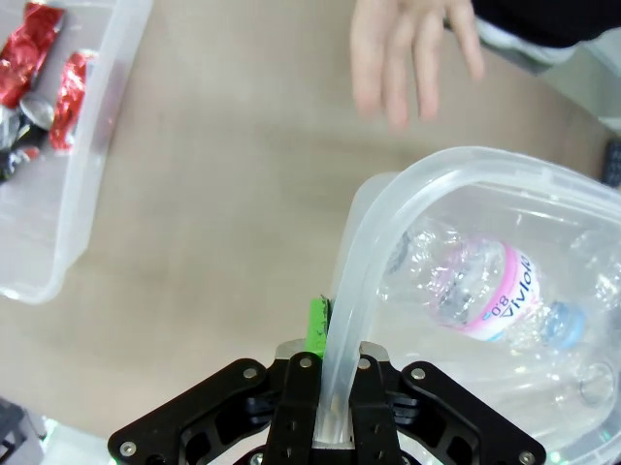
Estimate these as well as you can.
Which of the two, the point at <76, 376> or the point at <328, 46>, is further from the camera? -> point at <76, 376>
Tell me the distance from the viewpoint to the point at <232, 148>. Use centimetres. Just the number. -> 32.4
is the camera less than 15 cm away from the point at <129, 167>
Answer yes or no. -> No
